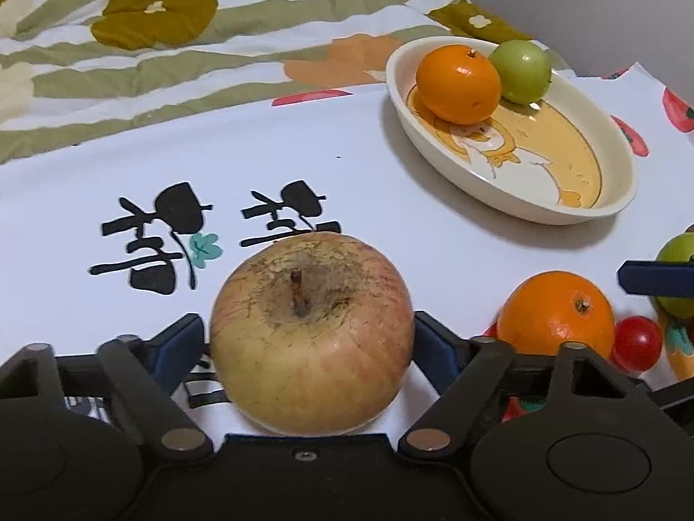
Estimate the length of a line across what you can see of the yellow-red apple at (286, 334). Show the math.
Physical size ~ 6.3 cm
Edges: (210, 337), (414, 331)
Size in pixels = sqrt((414 - 210)**2 + (337 - 331)**2) = 204 px
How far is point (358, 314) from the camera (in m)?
0.119
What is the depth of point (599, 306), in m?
0.148
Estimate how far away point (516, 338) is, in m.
0.154
